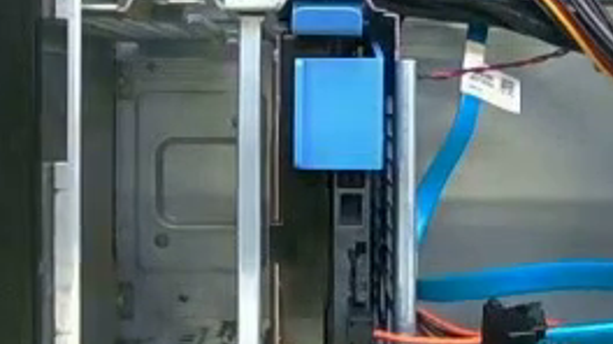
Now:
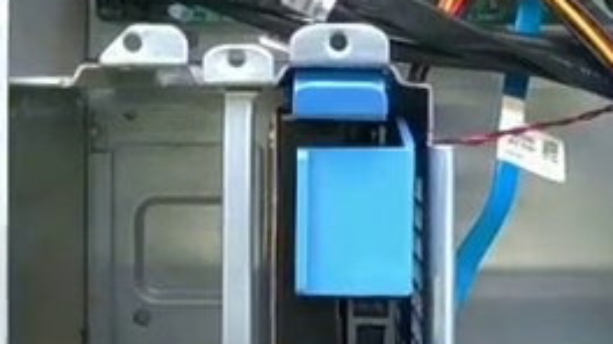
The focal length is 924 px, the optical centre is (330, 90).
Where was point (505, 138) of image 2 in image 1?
[467, 75]
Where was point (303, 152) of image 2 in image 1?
[299, 61]
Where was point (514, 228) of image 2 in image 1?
[476, 162]
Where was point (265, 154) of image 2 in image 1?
[271, 65]
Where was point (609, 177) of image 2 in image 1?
[563, 121]
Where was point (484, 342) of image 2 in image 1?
[455, 263]
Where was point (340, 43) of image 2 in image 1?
out of view
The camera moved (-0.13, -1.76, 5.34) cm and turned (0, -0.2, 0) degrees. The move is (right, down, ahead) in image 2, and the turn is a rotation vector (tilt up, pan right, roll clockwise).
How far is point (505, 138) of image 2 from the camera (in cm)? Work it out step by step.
Same point in image 1: (467, 75)
Lens distortion: small
Corrected for the turn = (467, 75) rotated by (0, 0.2, 0) degrees = (470, 75)
Shift in y = 75 - 138 = -63 px
Pixels from centre = 75 - 90 = -15 px
Depth = (focal length × move down - pixels from centre × move ahead) / shift = (924 × (-1.76) - (-15) × 5.34) / (-63) = (-1626.24 - (-80.1)) / (-63) = -1546.14 / (-63) = 24.5 cm
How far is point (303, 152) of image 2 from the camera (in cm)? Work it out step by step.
Same point in image 1: (299, 61)
Lens distortion: small
Corrected for the turn = (299, 61) rotated by (0, 0.2, 0) degrees = (302, 61)
Shift in y = 61 - 152 = -91 px
Pixels from centre = 61 - 90 = -29 px
Depth = (focal length × move down - pixels from centre × move ahead) / shift = (924 × (-1.76) - (-29) × 5.34) / (-91) = (-1626.24 - (-154.86)) / (-91) = -1471.38 / (-91) = 16.2 cm
